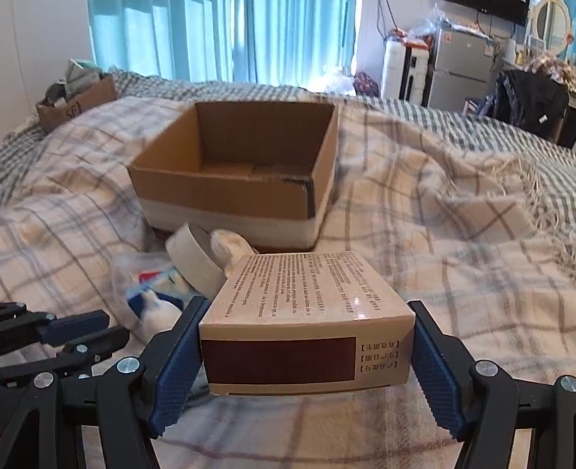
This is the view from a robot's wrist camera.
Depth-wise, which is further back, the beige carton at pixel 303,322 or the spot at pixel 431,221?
spot at pixel 431,221
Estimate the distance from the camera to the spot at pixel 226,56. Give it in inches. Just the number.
81.6
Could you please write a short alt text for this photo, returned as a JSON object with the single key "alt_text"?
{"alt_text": "A robot gripper holds a printed cardboard box above a bed with a plaid cover, with an open box and other items lying on it."}
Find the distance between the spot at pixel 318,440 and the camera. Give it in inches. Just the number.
5.7
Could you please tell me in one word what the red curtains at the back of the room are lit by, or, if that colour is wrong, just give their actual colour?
Blue
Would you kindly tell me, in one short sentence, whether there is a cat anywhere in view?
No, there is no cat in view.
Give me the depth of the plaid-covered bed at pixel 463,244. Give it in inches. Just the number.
12.6
